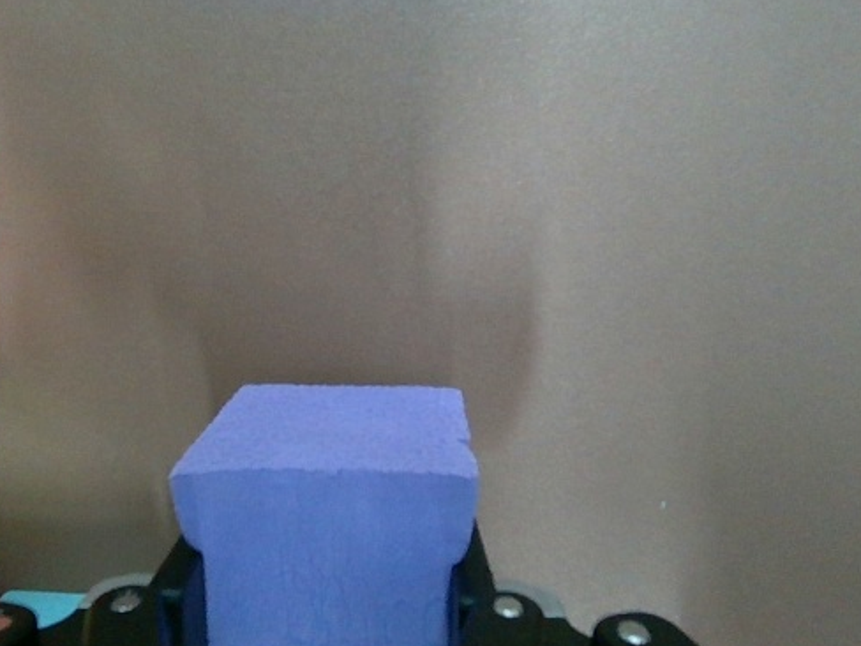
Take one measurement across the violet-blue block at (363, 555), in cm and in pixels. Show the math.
True span: about 5.1 cm
Edge pixels: (203, 555), (463, 555)
Span in pixels = 463 - 203 = 260 px
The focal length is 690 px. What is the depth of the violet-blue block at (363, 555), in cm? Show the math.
Distance = focal length * true span / span in pixels = 690 * 5.1 / 260 = 13.5 cm
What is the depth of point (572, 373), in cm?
18.8
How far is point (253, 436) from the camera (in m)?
0.143
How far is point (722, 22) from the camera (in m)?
0.174
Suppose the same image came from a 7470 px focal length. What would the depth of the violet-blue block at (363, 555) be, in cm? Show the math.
Distance = focal length * true span / span in pixels = 7470 * 5.1 / 260 = 146.5 cm
